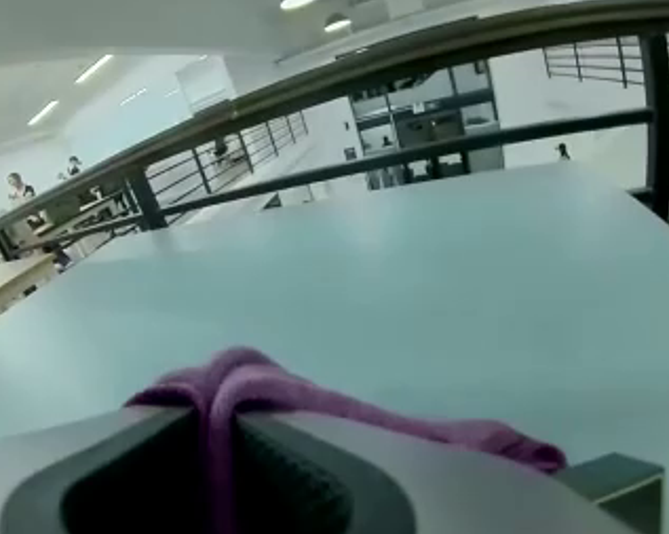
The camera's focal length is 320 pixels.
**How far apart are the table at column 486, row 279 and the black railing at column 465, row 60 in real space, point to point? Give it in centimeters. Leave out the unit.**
48.6

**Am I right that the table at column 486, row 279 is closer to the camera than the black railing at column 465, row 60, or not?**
Yes.

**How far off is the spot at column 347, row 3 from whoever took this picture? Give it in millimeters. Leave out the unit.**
4814

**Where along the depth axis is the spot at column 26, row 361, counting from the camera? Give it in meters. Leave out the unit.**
0.328

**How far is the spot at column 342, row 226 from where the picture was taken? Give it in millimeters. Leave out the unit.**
559

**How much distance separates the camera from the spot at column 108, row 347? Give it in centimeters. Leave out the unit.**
35.3

